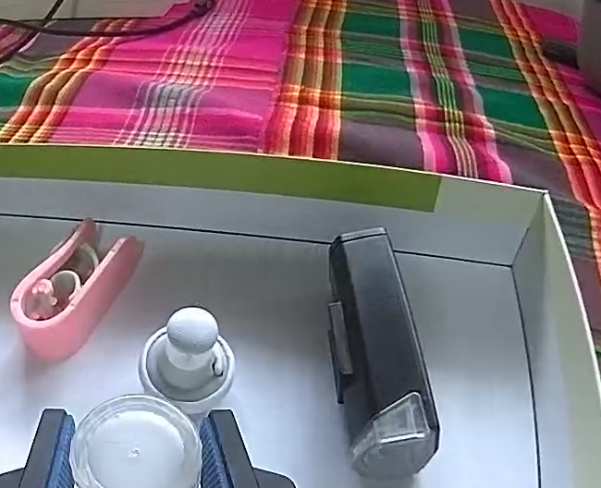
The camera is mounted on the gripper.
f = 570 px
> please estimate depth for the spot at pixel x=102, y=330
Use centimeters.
Somewhere near 16.7 centimeters.
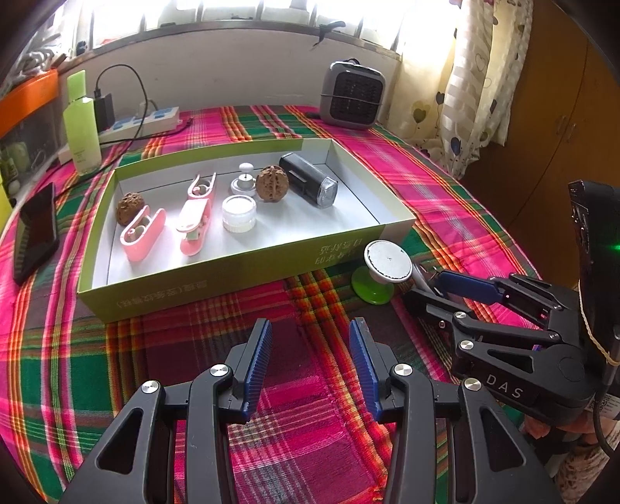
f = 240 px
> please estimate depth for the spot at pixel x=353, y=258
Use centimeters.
Somewhere near 17.8 centimeters.
